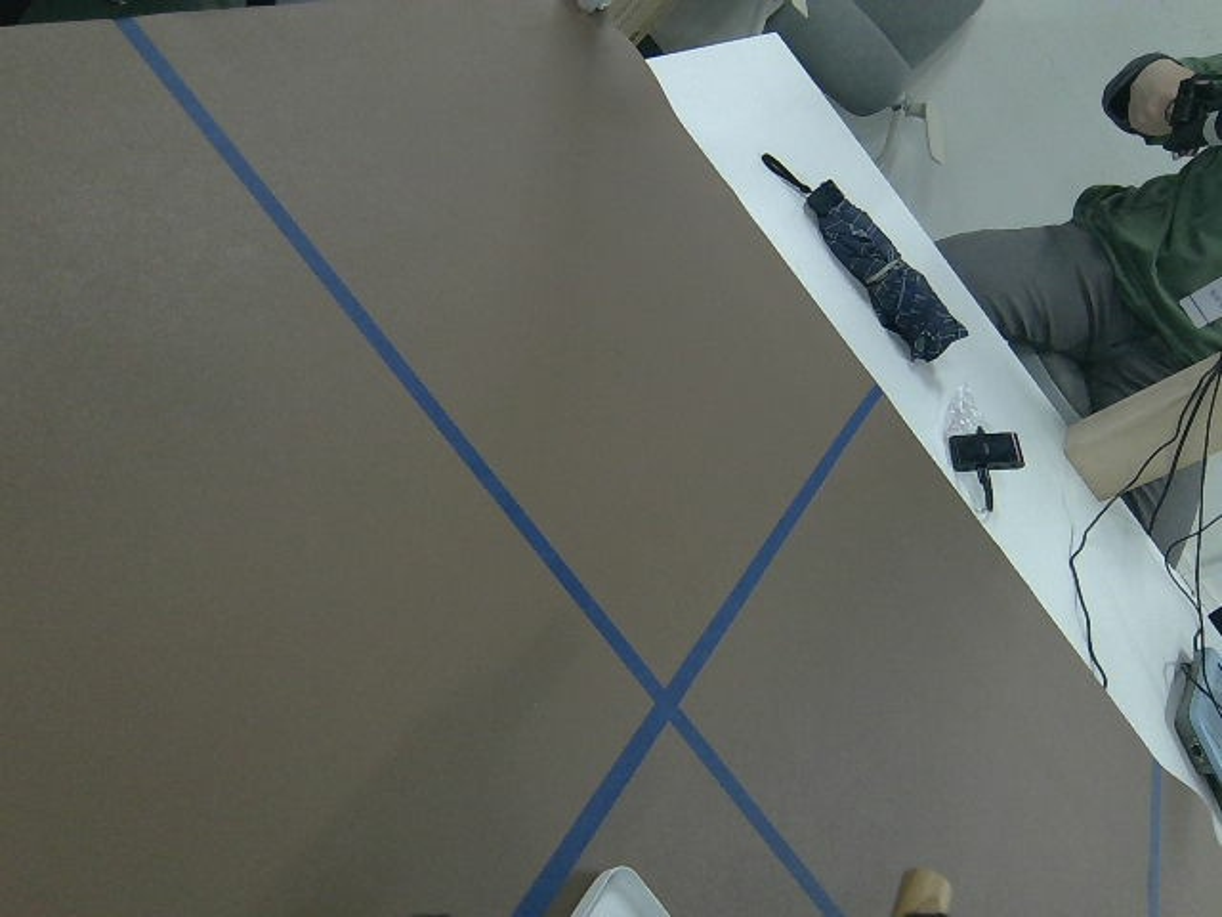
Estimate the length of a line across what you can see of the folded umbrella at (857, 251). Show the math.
Physical span ≈ 5.7 cm
Edges: (843, 263), (883, 231)
Span in pixels = √((883 − 843)² + (263 − 231)²) = 51 px
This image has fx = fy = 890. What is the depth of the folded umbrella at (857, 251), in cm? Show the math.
Depth = focal length × physical span / span in pixels = 890 × 5.7 / 51 = 99.5 cm
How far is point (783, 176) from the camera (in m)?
1.05
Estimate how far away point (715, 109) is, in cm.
101.7
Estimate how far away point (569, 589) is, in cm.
41.2
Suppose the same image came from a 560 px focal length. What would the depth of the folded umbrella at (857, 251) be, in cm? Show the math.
Depth = focal length × physical span / span in pixels = 560 × 5.7 / 51 = 62.6 cm
